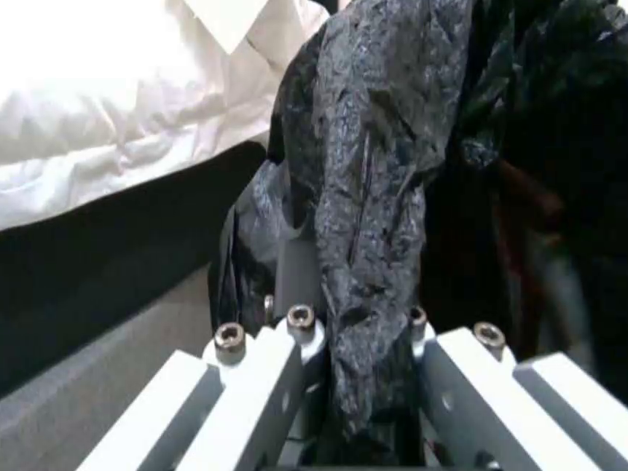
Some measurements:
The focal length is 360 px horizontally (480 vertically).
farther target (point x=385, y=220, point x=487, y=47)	point x=487, y=47
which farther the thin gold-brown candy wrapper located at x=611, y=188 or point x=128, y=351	not visible
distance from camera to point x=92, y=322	14.4 in
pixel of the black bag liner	x=374, y=191
